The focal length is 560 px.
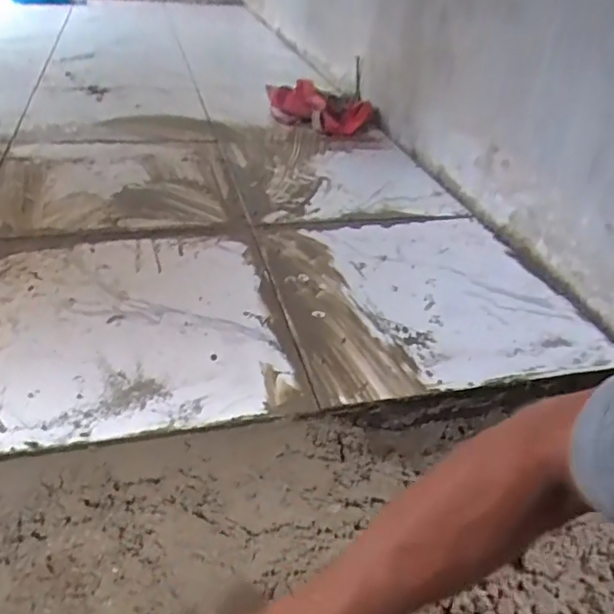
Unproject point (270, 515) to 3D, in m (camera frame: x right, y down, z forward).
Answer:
(-0.039, 0.223, 0.594)

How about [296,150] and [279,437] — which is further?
[296,150]

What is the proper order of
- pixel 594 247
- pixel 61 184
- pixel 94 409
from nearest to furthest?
pixel 94 409
pixel 594 247
pixel 61 184

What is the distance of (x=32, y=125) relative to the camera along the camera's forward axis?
1.433m

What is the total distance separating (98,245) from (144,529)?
55.1cm

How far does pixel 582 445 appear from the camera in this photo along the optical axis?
1.023 ft

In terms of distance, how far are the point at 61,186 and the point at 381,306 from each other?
0.731m

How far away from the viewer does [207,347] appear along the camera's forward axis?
0.788 meters

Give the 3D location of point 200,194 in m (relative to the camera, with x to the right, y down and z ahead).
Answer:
(-0.228, -0.241, 1.192)

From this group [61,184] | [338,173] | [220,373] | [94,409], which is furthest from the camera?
[338,173]

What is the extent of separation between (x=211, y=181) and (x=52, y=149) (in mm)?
409

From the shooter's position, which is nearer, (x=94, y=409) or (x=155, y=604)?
(x=155, y=604)

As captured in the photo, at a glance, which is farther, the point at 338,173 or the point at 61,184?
the point at 338,173

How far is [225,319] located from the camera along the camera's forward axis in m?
0.839

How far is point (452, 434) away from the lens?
761 millimetres

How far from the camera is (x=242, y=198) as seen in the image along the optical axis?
1190 millimetres

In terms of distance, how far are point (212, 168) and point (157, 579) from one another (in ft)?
3.172

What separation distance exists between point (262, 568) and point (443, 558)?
0.256 meters

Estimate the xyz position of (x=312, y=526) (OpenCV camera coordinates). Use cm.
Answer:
(0.6, 23.1, 58.5)

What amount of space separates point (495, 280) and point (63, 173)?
36.86 inches

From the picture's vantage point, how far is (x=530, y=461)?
348mm

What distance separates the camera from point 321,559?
0.558 metres

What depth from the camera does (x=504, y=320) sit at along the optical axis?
0.912m
